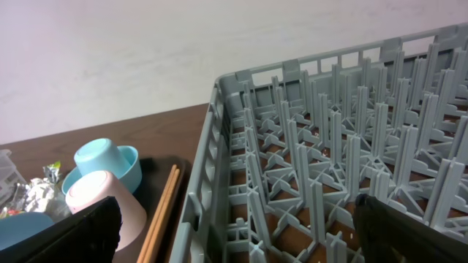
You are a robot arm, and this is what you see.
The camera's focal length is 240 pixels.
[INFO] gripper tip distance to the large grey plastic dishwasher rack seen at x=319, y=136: 31.6 centimetres
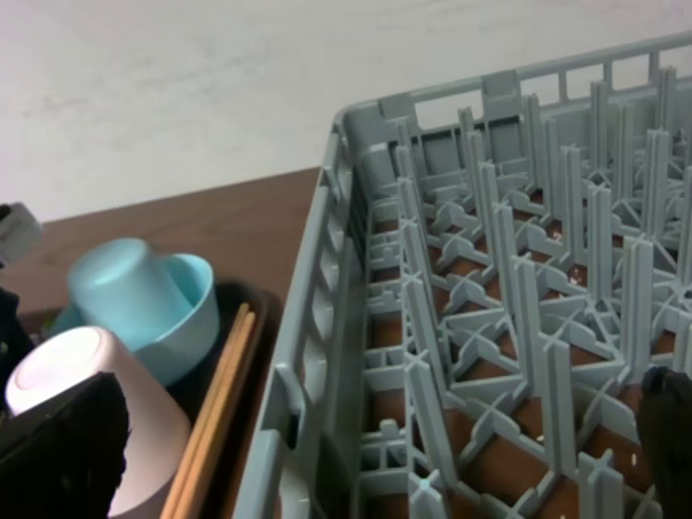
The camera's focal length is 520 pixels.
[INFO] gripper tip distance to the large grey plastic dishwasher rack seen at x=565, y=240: 31.5 centimetres
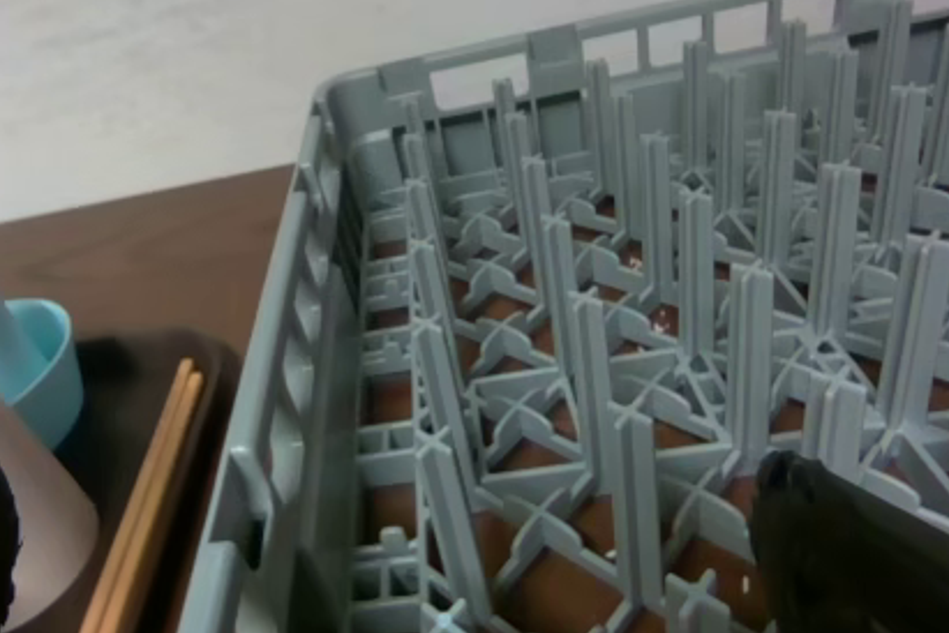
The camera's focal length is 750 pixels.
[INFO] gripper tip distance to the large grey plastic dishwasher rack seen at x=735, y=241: 36.2 centimetres
